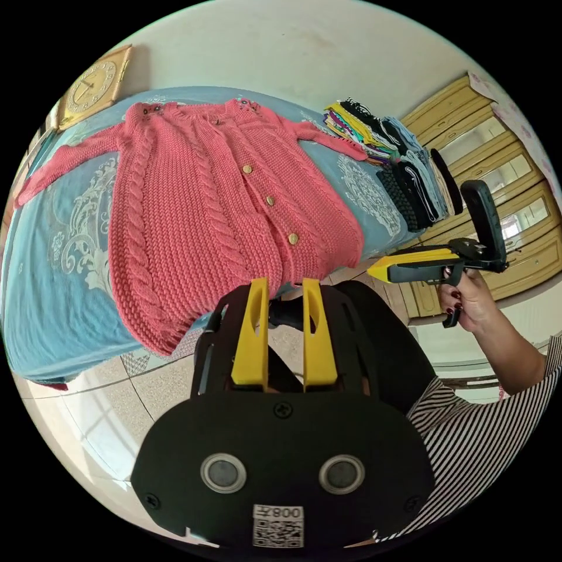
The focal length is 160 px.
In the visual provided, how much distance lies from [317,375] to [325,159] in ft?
2.04

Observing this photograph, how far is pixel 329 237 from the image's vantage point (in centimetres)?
31.8

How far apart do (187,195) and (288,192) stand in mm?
198

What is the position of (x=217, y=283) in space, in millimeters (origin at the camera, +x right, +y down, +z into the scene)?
(-86, -5, 208)

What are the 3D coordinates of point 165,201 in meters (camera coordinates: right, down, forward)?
(-0.186, -0.136, 0.203)

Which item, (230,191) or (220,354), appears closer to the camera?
(220,354)

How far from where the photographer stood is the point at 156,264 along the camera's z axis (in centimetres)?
17.7

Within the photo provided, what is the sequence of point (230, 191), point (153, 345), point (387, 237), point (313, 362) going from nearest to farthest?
point (313, 362), point (153, 345), point (230, 191), point (387, 237)

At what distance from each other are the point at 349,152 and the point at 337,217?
1.654 feet

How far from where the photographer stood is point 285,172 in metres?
0.33

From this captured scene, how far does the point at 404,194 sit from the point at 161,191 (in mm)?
937

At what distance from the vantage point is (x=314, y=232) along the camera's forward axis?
299mm

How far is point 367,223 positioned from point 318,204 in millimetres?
206

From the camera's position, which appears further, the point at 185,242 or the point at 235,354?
the point at 185,242

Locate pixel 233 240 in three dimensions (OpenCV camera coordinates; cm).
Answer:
(-7.1, -6.8, 22.8)

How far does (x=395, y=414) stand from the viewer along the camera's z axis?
1.61 inches

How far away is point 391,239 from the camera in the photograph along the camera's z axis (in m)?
0.53

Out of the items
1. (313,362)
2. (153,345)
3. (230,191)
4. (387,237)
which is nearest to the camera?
(313,362)

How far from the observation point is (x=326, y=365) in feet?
0.22

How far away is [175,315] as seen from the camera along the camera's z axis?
184 mm

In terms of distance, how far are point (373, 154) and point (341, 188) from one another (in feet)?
1.61

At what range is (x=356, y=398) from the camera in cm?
4.8

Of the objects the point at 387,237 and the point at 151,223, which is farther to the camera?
the point at 387,237
